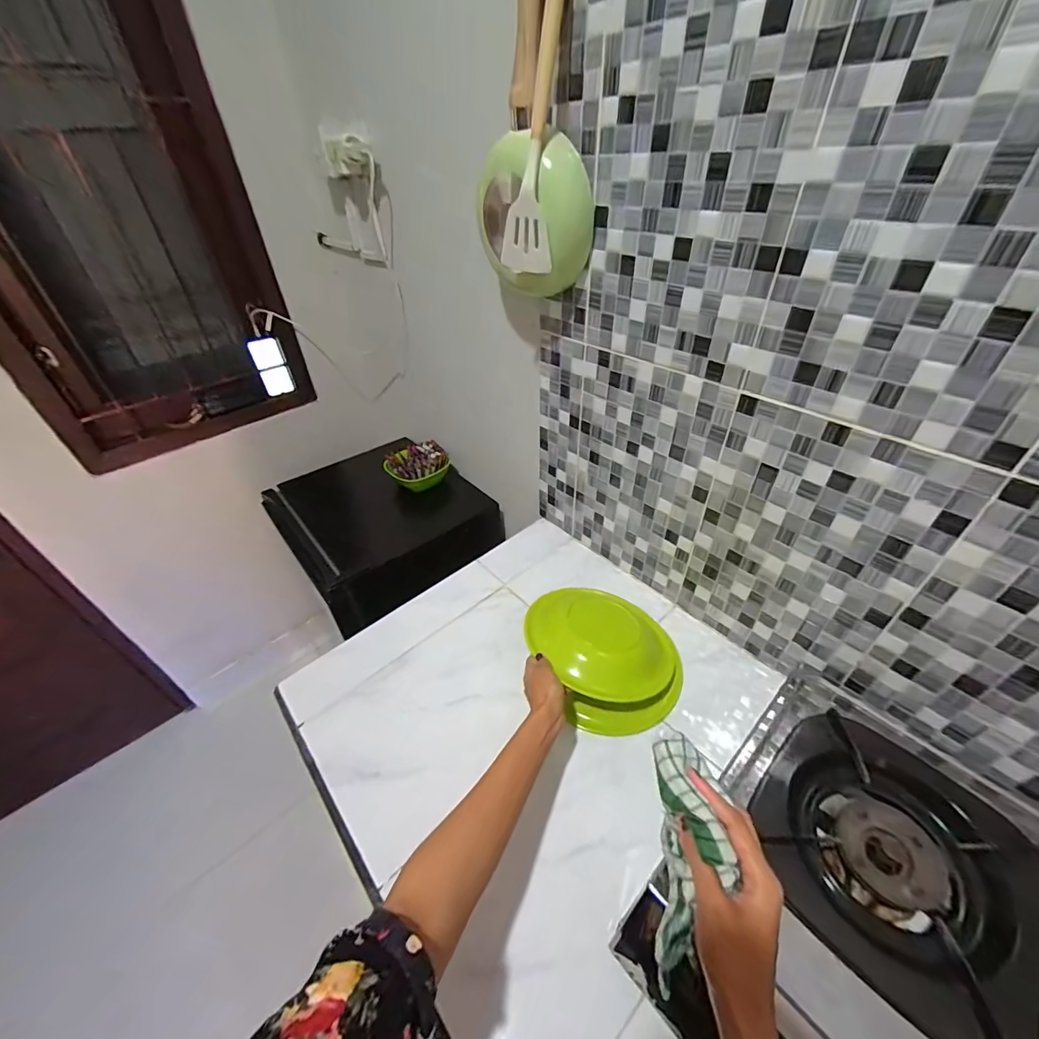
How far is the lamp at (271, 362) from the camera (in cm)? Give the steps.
Endpoints: (260, 336), (283, 395)
Physical size ~ 18.7 cm
Size in the image = sqrt((283 - 260)**2 + (395 - 336)**2) = 63 px
Focal length ~ 440 px
Depth = focal length * physical size / size in the image = 440 * 18.7 / 63 = 130.6 cm
